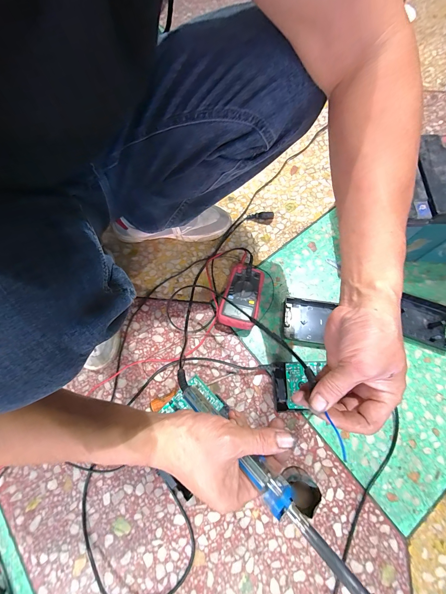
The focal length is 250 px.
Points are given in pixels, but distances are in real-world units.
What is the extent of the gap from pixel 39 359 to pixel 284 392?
38.9 centimetres

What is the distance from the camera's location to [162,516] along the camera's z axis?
424 millimetres

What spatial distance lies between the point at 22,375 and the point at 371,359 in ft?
0.835

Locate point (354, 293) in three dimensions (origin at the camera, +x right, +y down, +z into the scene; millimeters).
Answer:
(132, -3, 250)

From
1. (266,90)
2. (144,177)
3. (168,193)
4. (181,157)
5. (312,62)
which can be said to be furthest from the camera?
(168,193)

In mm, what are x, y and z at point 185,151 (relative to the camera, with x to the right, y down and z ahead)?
(-49, -188, 323)

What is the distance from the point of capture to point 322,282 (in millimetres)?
549

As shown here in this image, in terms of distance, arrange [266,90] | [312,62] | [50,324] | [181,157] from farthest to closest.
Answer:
[181,157]
[266,90]
[312,62]
[50,324]

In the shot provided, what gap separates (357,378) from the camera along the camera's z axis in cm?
21.9

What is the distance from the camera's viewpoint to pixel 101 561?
405 mm

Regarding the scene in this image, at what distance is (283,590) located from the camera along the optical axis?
15.30 inches

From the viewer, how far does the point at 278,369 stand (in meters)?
0.473

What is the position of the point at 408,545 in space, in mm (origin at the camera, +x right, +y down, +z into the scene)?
(298, 400, 402)

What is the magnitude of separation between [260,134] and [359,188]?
0.122m

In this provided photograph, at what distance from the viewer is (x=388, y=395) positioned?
0.230 meters

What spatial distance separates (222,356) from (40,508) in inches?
16.11

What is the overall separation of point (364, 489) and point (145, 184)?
2.043ft

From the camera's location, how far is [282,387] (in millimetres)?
444

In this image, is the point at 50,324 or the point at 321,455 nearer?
the point at 50,324

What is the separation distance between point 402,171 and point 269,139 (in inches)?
5.45

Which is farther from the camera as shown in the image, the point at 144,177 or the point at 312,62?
the point at 144,177

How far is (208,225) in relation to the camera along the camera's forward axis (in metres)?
0.571

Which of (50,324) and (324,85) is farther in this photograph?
(324,85)
